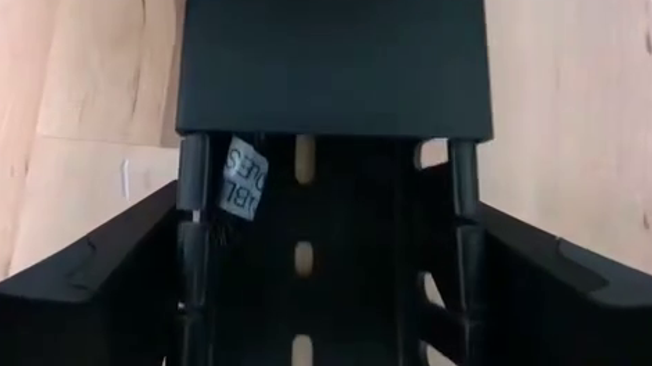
Q: Q: in the tool frame, how should the end effector translate to align with the duct at pixel (333, 0)? Answer in meters.
A: 0.002 metres to the right; 0.048 metres up.
